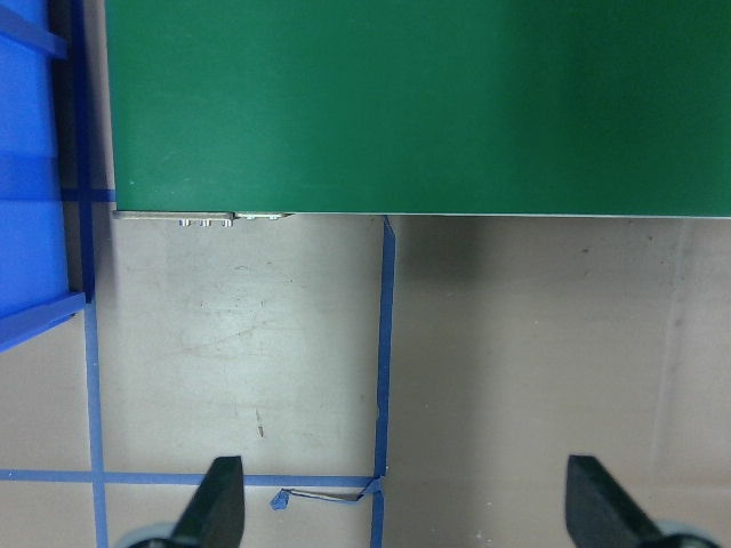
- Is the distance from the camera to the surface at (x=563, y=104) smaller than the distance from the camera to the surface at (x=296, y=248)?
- yes
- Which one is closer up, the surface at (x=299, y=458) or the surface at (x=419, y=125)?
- the surface at (x=419, y=125)
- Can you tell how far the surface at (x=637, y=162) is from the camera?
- 0.352 m
